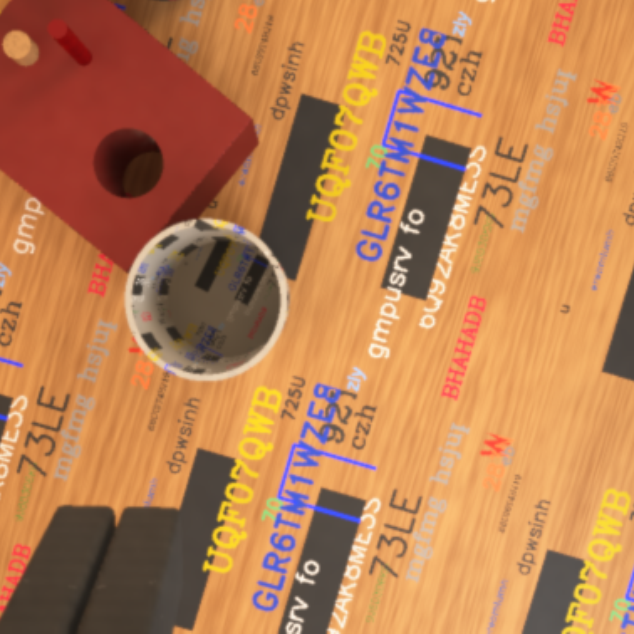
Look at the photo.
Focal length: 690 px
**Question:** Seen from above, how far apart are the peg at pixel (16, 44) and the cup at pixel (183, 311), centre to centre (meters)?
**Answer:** 0.12

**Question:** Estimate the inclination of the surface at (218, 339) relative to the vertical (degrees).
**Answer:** 90

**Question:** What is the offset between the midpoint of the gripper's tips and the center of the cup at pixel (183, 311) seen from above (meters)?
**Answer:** 0.04

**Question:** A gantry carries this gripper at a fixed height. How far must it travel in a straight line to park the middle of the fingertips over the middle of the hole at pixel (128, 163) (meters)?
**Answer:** 0.10

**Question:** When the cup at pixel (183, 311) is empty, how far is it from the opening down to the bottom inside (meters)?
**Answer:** 0.07

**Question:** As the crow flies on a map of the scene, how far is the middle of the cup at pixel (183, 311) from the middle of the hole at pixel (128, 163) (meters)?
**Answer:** 0.06

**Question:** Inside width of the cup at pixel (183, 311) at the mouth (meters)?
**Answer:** 0.05

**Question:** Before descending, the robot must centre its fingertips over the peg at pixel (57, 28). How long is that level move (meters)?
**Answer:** 0.15

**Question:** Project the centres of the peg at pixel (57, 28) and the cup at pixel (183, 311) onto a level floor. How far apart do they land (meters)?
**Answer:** 0.11

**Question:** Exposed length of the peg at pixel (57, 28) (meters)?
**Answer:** 0.03

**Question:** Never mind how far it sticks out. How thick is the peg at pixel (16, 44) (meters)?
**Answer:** 0.01

